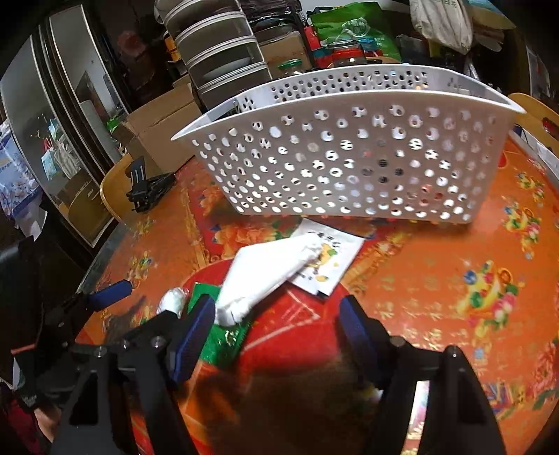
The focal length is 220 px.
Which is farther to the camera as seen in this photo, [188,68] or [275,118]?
[188,68]

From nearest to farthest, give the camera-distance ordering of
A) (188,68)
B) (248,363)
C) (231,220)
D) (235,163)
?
(248,363) < (235,163) < (231,220) < (188,68)

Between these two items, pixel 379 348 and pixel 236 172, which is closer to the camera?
pixel 379 348

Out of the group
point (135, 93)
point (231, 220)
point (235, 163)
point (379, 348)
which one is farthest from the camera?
point (135, 93)

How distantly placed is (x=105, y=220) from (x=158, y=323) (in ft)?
3.28

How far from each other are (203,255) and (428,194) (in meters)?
0.23

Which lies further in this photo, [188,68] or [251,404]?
[188,68]

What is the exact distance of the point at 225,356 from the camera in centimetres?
14.1

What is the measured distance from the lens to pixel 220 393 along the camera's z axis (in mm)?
130

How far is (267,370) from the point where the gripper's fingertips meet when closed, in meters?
0.06

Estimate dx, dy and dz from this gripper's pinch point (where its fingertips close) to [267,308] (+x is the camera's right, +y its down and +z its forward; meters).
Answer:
(-0.009, 0.019, 0.040)

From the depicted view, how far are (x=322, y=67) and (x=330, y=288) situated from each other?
1.07 metres

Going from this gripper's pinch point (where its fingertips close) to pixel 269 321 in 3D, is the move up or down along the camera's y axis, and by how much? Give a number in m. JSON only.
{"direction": "down", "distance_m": 0.027}

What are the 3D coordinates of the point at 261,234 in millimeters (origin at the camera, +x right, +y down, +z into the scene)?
(-16, -6, 229)

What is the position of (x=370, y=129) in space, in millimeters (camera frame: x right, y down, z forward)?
(56, -66, 108)

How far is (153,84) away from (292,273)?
1261 mm

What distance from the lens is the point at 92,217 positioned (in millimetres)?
765

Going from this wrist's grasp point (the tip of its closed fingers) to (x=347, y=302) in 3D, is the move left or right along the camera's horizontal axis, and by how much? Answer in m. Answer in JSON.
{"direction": "right", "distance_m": 0.038}

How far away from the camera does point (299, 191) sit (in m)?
0.18

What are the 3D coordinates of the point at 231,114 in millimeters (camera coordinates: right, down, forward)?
(-60, -164, 242)

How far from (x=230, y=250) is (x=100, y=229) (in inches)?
37.11

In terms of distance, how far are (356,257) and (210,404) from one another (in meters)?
0.17

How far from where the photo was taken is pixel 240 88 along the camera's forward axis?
501 millimetres

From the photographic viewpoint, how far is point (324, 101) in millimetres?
102

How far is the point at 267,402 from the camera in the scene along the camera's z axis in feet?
0.39

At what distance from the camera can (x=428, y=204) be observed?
137 mm

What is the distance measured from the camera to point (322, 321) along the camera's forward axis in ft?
0.48
